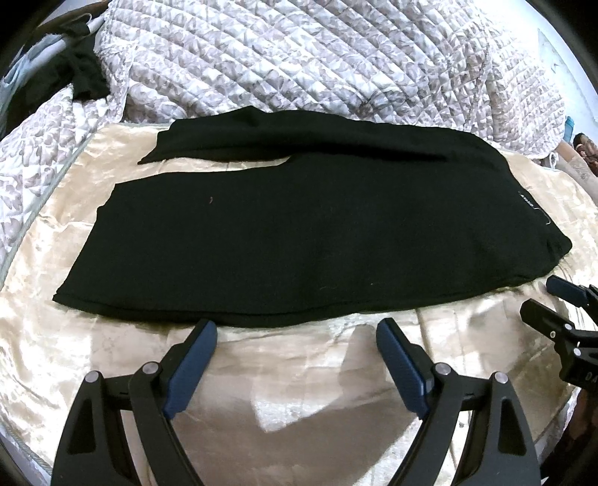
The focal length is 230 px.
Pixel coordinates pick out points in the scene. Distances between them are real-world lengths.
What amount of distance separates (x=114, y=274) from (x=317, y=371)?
15.0cm

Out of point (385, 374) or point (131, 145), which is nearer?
point (385, 374)

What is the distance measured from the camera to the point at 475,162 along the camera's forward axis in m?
0.248

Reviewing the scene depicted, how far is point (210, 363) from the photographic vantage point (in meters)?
0.106

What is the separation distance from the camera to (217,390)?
0.096 m

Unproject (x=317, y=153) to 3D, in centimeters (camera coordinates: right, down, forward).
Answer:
(2.6, -11.4, 23.9)

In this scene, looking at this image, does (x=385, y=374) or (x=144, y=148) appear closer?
(x=385, y=374)

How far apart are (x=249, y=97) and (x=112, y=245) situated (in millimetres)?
332

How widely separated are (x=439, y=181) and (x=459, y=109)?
36.4 cm

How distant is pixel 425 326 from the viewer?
0.115 metres

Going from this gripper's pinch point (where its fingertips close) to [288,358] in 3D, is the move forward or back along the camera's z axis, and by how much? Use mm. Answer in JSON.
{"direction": "back", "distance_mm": 21}

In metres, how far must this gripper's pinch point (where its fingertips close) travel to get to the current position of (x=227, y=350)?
0.043

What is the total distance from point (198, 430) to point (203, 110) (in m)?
0.436

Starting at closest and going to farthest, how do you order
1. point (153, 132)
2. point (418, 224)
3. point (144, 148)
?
point (418, 224), point (144, 148), point (153, 132)

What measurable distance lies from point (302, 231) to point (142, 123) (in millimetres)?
408

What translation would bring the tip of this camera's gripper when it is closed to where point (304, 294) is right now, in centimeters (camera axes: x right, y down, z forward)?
(0.6, -1.3, -0.3)

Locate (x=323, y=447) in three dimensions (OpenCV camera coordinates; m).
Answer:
(0.013, 0.088, 0.078)

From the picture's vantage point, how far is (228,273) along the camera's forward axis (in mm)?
140

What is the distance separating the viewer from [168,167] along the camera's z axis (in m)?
0.220

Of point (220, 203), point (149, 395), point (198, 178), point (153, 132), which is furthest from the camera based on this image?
point (153, 132)

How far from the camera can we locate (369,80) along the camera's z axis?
310 millimetres

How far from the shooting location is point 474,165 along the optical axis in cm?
24.6

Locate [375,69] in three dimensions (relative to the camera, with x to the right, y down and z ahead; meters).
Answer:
(0.148, -0.341, 0.298)

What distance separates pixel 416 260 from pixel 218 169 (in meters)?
0.214

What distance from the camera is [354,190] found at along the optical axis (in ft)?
0.636

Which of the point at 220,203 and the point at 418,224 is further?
the point at 220,203

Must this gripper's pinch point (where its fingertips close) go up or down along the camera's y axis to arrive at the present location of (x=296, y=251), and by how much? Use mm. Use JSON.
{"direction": "up", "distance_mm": 37}
